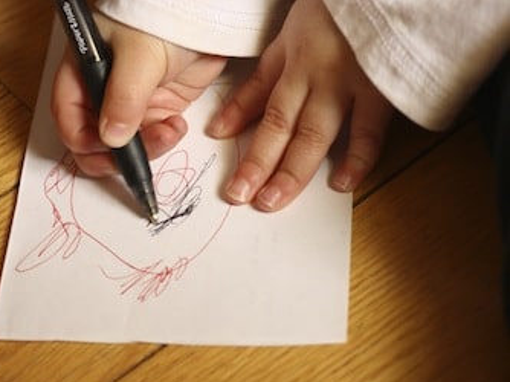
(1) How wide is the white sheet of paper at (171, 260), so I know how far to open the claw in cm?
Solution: 10.6 centimeters
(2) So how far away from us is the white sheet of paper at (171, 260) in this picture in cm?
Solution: 49.4 centimeters
